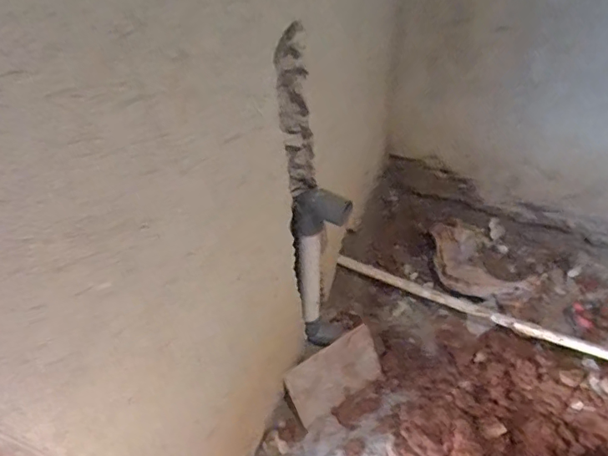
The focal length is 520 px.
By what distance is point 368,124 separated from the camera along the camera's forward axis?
3.994 feet

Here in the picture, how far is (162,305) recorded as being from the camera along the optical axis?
23.83 inches

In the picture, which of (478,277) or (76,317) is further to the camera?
(478,277)

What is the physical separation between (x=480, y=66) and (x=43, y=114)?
1.05 metres

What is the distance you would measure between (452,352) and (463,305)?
132 mm

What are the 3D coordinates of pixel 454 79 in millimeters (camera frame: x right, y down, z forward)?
(365, -359, 1253)

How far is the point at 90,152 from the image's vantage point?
1.385ft

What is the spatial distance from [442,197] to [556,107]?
0.48m

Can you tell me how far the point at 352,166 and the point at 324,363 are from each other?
0.49 m

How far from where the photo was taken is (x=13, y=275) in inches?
15.06

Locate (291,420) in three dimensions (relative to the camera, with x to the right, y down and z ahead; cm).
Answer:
(-3.2, 47.5, 127.9)

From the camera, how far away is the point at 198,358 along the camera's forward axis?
746mm

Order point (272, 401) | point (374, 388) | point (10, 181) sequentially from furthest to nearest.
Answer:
point (374, 388), point (272, 401), point (10, 181)

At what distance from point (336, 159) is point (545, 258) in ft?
2.54

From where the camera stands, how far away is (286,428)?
126.9 centimetres

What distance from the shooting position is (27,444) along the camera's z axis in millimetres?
451

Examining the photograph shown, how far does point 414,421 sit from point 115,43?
111.5cm

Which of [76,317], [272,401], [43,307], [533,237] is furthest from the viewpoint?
[533,237]

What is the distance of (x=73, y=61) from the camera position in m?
0.37

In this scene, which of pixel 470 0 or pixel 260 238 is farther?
pixel 470 0

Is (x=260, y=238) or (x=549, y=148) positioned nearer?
(x=260, y=238)

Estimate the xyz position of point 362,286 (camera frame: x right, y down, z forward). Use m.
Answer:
(0.168, 0.166, 1.481)

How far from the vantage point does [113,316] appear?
0.52 meters
